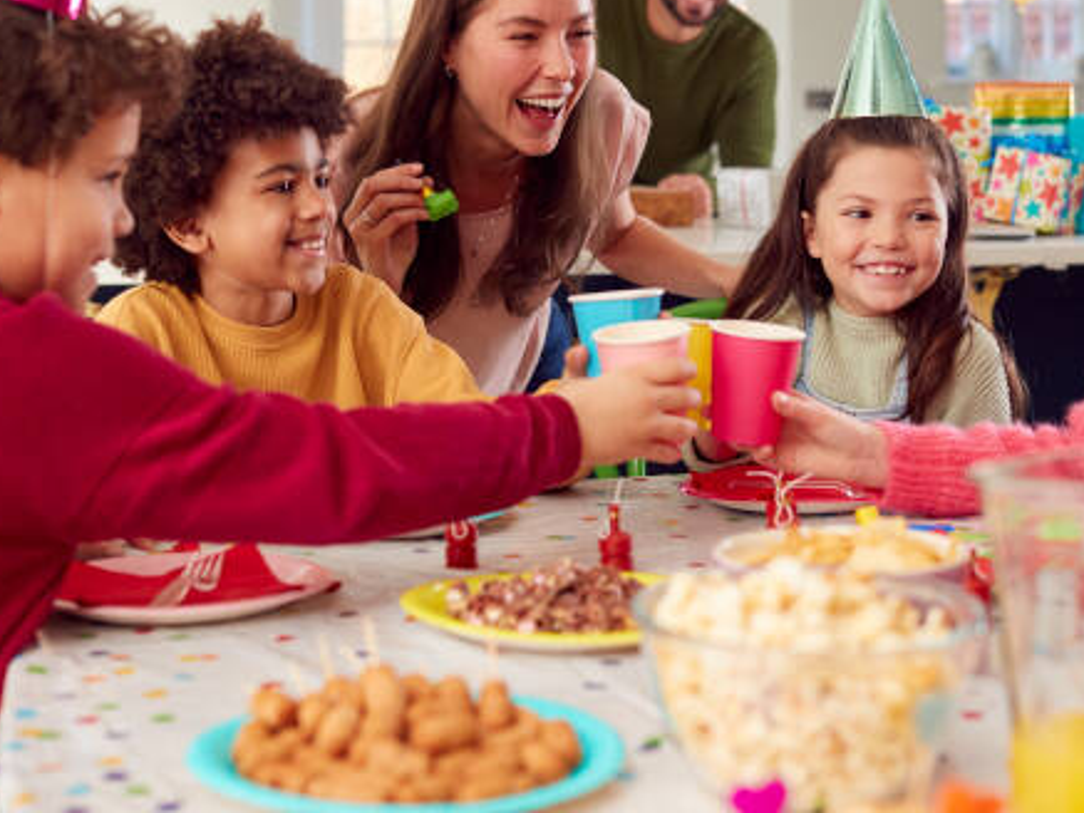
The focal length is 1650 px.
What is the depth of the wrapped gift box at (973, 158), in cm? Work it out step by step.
Opposite edges: (932, 105), (981, 219)
Physical size ≈ 30.5 cm
Size in the image = √((981 − 932)² + (219 − 105)²) = 124 px
Distance = focal length × physical size ÷ size in the image = 1650 × 30.5 ÷ 124 = 405.8 cm
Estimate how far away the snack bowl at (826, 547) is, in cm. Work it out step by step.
Opposite edges: (724, 539), (972, 555)
Physical size ≈ 18.7 cm
Size in the image = √((972 − 724)² + (555 − 539)²) = 249 px
Distance = focal length × physical size ÷ size in the image = 1650 × 18.7 ÷ 249 = 123.9 cm
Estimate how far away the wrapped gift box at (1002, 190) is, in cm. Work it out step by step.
Opposite edges: (1009, 146), (993, 222)
Physical size ≈ 19.1 cm
Size in the image = √((1009 − 993)² + (222 − 146)²) = 78 px
Distance = focal length × physical size ÷ size in the image = 1650 × 19.1 ÷ 78 = 404.0 cm
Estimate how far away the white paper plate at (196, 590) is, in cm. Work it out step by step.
Opposite edges: (56, 597), (340, 583)
Physical size ≈ 22.6 cm
Size in the image = √((340 − 56)² + (597 − 583)²) = 284 px
Distance = focal length × physical size ÷ size in the image = 1650 × 22.6 ÷ 284 = 131.3 cm
